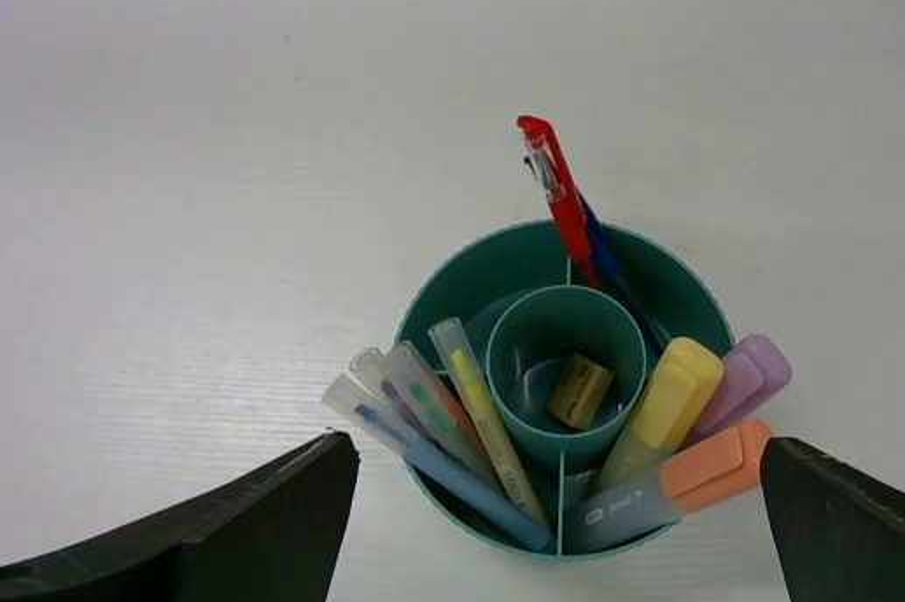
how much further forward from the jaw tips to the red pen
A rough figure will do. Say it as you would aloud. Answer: fifteen centimetres
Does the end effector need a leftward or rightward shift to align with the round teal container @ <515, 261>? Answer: left
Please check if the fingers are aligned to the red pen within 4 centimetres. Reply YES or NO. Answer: YES
